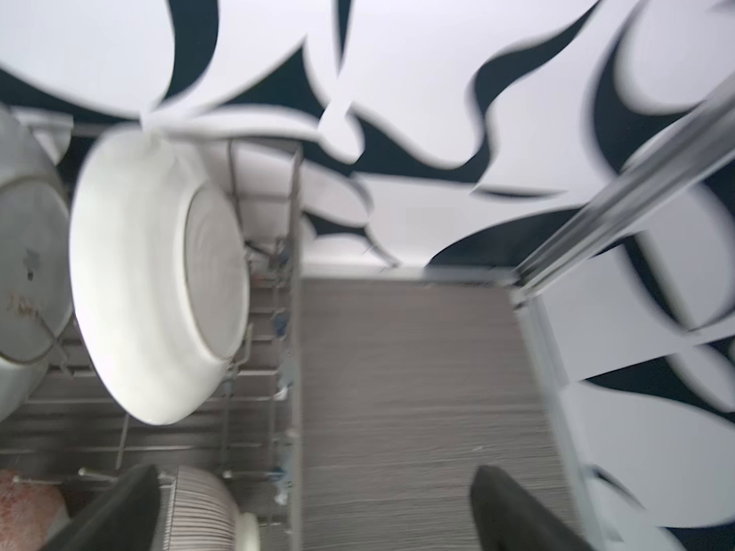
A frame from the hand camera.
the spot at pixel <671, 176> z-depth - 37.4 cm
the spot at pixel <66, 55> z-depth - 22.7 cm
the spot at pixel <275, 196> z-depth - 35.7 cm
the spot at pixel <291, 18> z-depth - 23.4 cm
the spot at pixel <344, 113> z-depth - 29.7 cm
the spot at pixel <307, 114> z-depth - 29.2 cm
